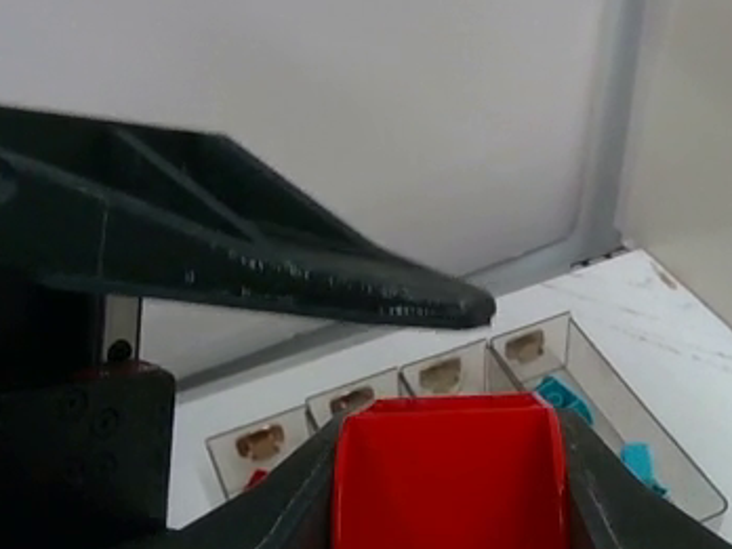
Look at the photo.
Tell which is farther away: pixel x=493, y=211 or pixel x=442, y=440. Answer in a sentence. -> Of pixel x=493, y=211 and pixel x=442, y=440, the one with the larger depth is pixel x=493, y=211.
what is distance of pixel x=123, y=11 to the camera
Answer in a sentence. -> From the viewpoint of this photo, pixel x=123, y=11 is 641 millimetres away.
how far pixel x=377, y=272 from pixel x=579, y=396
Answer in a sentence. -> The Euclidean distance from pixel x=377, y=272 to pixel x=579, y=396 measures 605 millimetres.
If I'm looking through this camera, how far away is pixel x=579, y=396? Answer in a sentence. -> The estimated depth of pixel x=579, y=396 from the camera is 706 millimetres.
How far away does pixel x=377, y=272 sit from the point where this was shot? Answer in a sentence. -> From the look of it, pixel x=377, y=272 is 139 millimetres from the camera.
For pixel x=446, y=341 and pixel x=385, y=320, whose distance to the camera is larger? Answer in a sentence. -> Between pixel x=446, y=341 and pixel x=385, y=320, the one lying at greater depth is pixel x=446, y=341.
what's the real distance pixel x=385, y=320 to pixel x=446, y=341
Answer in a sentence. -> The estimated distance from pixel x=446, y=341 to pixel x=385, y=320 is 650 millimetres.
